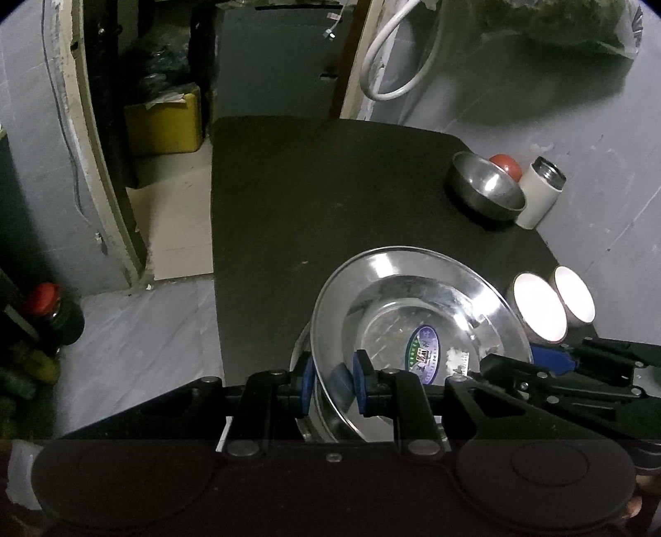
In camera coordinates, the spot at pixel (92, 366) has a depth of 80 centimetres.
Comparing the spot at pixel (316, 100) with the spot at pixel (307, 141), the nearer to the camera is the spot at pixel (307, 141).
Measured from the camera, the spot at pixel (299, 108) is 104 centimetres away.
